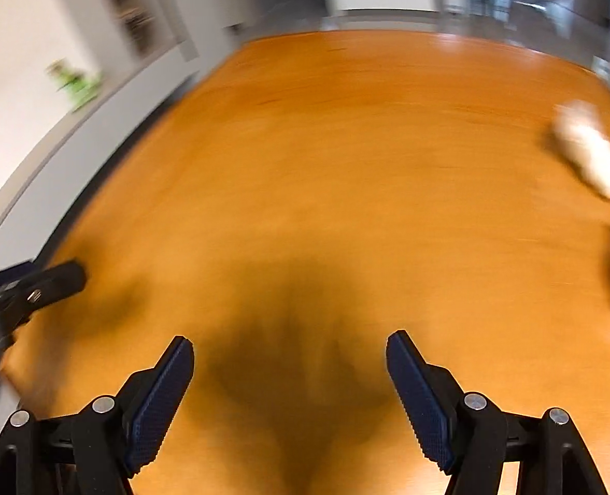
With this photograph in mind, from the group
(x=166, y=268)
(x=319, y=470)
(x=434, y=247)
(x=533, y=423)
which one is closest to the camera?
(x=533, y=423)

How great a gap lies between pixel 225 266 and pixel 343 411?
14.1cm

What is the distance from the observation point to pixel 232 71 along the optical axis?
499 mm

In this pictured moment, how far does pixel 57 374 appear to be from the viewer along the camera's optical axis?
0.210 meters

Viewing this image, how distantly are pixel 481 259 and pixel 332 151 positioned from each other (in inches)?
6.81

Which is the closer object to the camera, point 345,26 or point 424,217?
point 424,217

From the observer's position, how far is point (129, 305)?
240 mm

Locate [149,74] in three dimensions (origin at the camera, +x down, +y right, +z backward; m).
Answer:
(-0.728, -0.638, -1.074)

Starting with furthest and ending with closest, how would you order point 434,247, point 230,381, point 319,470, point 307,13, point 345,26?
point 307,13
point 345,26
point 434,247
point 230,381
point 319,470

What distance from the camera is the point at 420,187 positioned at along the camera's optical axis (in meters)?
0.255

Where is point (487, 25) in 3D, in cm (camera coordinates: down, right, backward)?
(-175.1, 145.3, -173.6)

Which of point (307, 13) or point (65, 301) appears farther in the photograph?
point (307, 13)

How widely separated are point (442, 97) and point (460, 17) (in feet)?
8.134

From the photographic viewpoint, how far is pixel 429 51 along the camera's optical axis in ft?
1.401

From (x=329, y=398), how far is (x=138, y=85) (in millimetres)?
1335

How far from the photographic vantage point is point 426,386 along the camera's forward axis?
0.265 feet

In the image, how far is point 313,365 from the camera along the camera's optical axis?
18.7 centimetres

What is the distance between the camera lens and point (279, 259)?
0.782ft

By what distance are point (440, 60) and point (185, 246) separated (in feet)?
1.481

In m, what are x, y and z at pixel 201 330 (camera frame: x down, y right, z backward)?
(0.059, -0.074, -0.215)

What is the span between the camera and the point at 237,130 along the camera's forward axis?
1.188 feet

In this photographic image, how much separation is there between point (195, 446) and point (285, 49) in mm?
612

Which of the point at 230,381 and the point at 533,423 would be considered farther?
the point at 230,381
